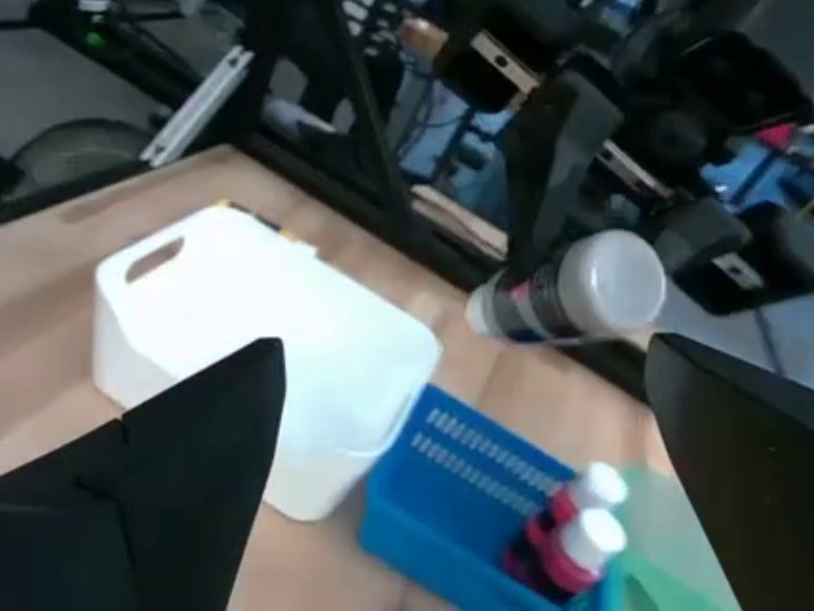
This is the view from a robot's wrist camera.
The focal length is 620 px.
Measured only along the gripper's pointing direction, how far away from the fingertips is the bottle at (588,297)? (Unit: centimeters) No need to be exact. 9
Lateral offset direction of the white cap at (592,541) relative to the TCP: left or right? right
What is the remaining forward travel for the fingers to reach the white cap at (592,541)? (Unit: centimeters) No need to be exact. 16
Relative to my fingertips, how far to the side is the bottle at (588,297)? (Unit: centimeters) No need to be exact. 4 to the right
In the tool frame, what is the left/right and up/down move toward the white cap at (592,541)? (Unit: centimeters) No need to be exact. 8 to the right; 20 down
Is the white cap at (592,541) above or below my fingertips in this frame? below
